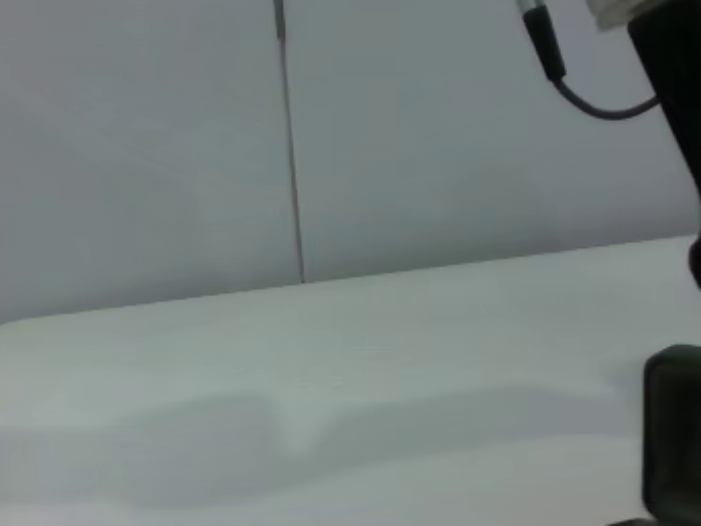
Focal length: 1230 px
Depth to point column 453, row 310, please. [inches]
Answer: Maybe 29.1 inches.
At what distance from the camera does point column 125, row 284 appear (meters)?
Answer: Somewhere near 0.792 meters.
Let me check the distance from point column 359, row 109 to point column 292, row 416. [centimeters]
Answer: Estimated: 25.7 centimeters.
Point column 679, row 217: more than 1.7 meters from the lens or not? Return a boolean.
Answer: false
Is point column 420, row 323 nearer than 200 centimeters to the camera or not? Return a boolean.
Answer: true
